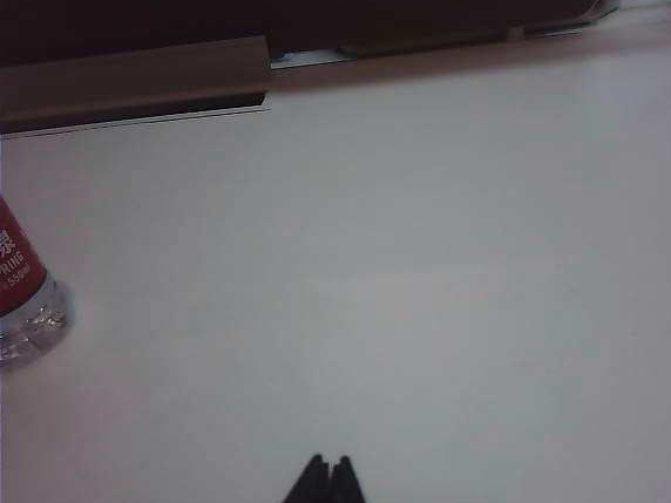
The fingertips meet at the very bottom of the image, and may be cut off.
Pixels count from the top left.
**Question:** Along the tool's pointing axis, how far past the tip is the bottle at 24,299? Report lengths in centimetres. A rough figure will do. Format: JSON
**Answer:** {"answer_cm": 19}

**Question:** Need to know: does aligning with the bottle at 24,299 require a leftward move of the jaws? Format: JSON
**Answer:** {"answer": true}

